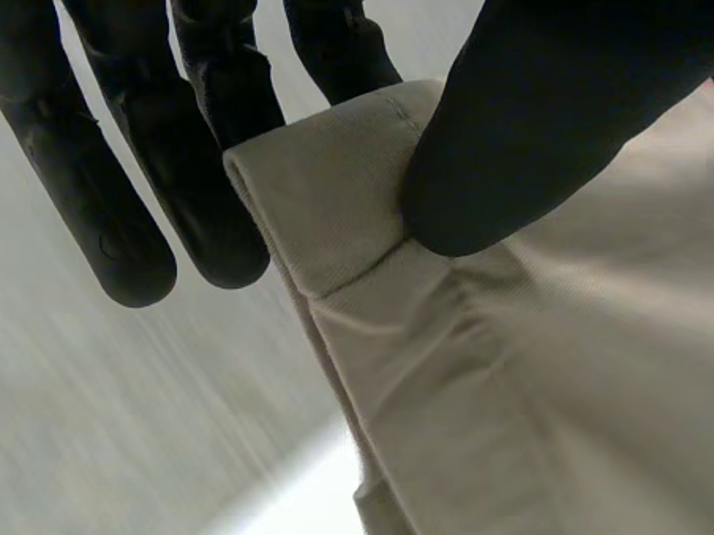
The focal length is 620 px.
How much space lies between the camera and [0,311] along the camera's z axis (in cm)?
62.5

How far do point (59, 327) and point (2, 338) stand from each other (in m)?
0.058

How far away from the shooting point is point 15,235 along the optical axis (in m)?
0.645

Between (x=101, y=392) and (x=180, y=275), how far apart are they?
0.161 meters

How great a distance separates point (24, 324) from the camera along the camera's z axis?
634mm

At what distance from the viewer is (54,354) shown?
64.3 centimetres

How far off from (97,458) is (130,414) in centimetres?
5.8

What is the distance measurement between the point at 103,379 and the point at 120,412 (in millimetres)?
42

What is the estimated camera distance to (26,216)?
653 mm

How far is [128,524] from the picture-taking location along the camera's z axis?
647 millimetres

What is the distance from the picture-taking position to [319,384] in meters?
0.780

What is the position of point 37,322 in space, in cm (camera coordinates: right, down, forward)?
(-34.6, 6.0, 64.0)

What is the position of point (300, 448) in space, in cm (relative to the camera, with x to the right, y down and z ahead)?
(-6.9, 22.4, 75.2)

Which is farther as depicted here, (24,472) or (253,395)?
(253,395)

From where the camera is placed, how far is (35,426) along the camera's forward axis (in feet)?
2.039

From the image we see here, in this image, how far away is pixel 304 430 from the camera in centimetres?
75.9

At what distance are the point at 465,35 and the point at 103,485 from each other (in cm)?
81.3

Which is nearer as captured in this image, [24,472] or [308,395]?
[24,472]

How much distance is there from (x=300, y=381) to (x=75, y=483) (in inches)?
11.17

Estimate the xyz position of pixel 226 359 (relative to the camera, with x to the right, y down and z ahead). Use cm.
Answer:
(-15.6, 11.0, 73.0)
